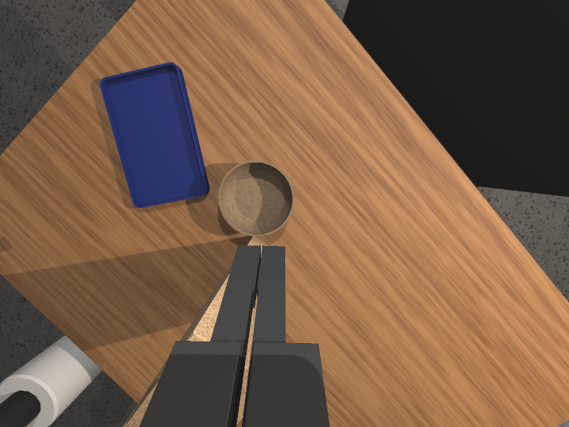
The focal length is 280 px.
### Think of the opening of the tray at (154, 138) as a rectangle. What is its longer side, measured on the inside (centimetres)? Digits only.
14.9

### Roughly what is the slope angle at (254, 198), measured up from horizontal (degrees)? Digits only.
0

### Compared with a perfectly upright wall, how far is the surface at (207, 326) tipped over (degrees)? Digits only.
0

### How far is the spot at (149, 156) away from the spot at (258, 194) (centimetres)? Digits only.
14.0

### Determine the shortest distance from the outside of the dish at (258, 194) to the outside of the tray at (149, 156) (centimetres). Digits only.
2.4

